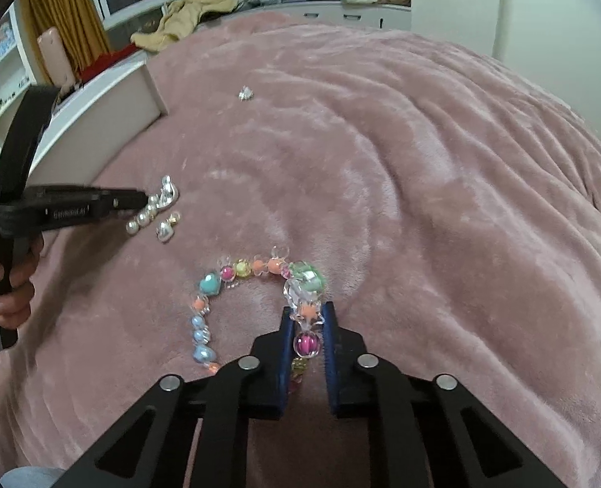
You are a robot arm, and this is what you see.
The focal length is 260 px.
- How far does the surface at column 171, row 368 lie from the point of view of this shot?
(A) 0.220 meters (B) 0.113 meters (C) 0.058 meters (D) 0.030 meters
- (B)
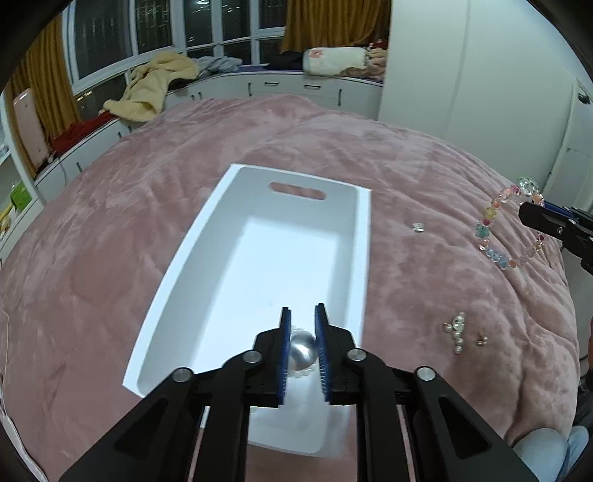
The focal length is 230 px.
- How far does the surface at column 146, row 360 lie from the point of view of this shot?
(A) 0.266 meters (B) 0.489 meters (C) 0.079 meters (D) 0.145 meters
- (D)
